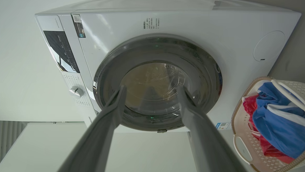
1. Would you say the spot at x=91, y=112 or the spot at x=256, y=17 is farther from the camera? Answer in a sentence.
The spot at x=91, y=112 is further away.
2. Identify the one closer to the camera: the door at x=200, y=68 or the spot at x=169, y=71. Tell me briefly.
Going with the door at x=200, y=68.
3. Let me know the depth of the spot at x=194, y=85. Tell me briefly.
About 19.8 inches from the camera.
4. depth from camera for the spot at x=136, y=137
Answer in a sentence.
That's 57.0 inches.
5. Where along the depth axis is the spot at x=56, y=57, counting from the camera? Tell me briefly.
Approximately 17.6 inches.
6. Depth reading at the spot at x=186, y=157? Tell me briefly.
Somewhere near 52.2 inches.
